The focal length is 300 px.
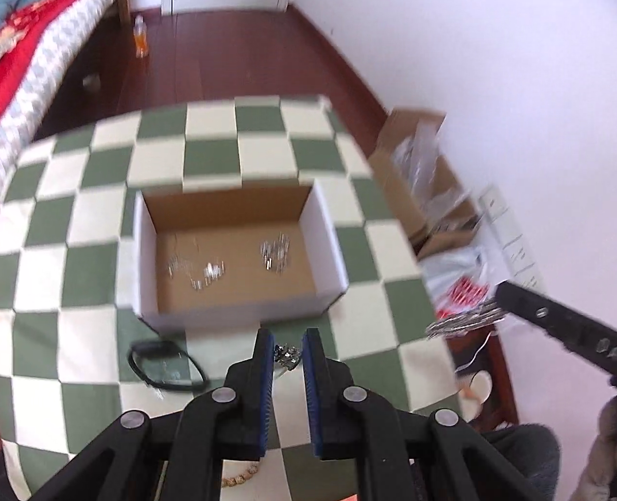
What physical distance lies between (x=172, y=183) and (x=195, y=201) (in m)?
0.094

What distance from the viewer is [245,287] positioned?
31.1 cm

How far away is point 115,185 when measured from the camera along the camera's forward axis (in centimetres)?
32.3

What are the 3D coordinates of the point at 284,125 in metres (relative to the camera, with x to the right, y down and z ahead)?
(-0.035, -0.197, 0.439)

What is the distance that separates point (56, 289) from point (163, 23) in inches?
80.46

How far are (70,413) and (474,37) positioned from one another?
1229 mm

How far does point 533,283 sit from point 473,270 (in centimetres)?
21.8

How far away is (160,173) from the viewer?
0.347m

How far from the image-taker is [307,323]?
1.021 ft

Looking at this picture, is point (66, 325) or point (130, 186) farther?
point (130, 186)

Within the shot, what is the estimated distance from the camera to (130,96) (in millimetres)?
998

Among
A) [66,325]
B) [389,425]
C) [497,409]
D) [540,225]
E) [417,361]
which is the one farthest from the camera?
[497,409]

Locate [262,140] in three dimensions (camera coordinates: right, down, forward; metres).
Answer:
(-0.065, -0.161, 0.413)

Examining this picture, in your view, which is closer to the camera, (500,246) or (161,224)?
(161,224)

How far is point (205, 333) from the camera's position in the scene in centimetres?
27.8

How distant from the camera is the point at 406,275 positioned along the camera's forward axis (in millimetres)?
371

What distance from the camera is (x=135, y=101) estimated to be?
0.988m
